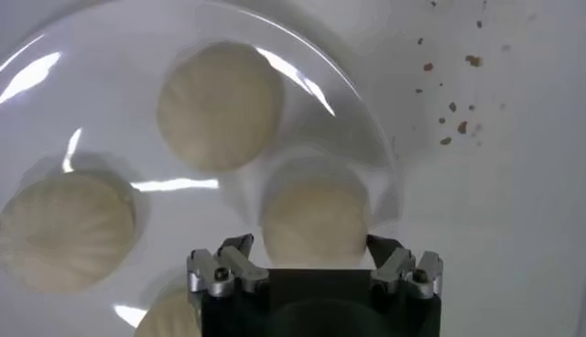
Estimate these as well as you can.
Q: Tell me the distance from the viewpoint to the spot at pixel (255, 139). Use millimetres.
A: 220
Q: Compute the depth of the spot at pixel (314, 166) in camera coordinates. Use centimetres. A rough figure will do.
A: 24
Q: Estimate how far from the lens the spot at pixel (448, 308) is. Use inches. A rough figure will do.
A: 11
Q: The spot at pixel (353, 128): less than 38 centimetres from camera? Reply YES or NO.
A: YES
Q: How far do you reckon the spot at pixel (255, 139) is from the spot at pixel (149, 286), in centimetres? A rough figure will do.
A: 14
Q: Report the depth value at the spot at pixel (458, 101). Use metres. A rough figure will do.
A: 0.25
